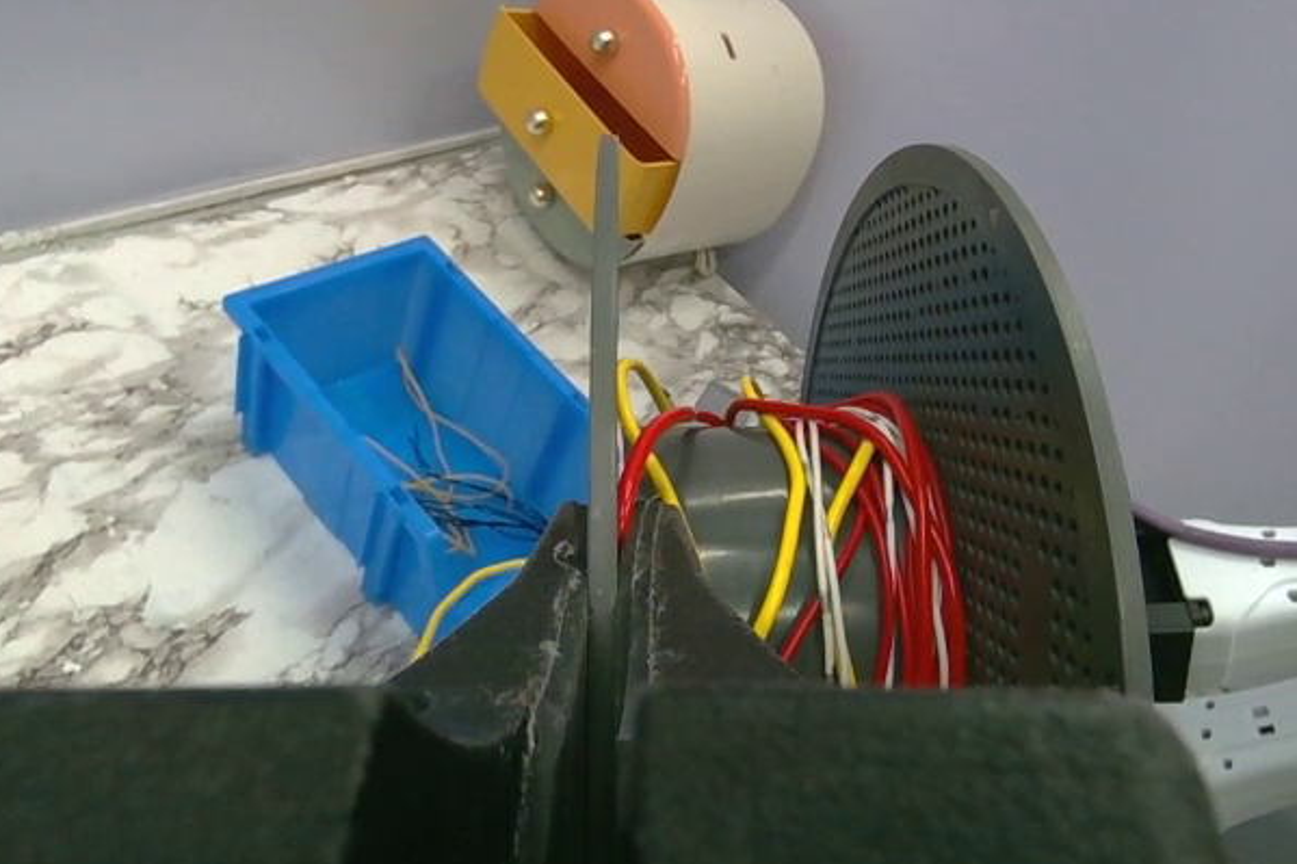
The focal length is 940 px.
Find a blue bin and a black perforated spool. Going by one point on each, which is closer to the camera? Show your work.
Blue bin: at (332, 319), depth ≈ 62.5 cm
Black perforated spool: at (949, 330), depth ≈ 16.2 cm
Comparison: 16.2 < 62.5
Answer: black perforated spool
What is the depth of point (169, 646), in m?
0.523
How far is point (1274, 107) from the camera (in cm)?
63.2
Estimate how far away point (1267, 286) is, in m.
0.674
